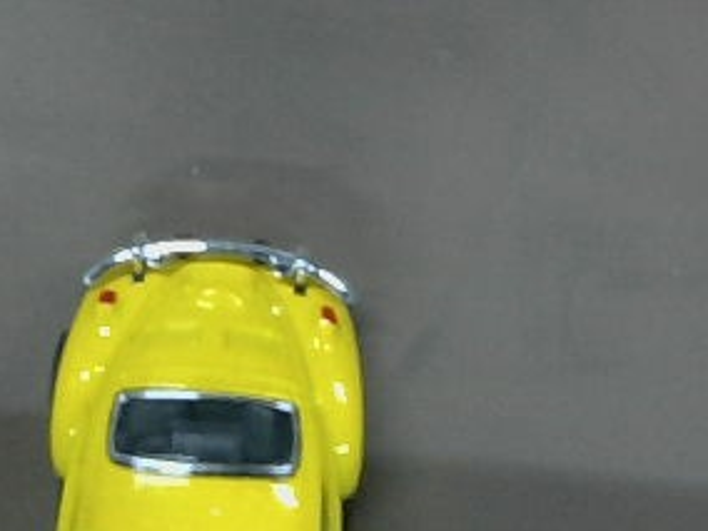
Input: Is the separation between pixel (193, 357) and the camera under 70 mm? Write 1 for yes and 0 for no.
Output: 0
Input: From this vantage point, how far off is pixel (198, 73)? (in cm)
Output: 18.1 cm
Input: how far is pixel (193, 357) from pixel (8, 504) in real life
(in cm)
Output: 5.6 cm
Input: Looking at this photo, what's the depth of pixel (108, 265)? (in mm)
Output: 183 mm
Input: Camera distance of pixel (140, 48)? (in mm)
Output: 179 mm
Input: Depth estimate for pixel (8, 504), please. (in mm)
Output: 191 mm
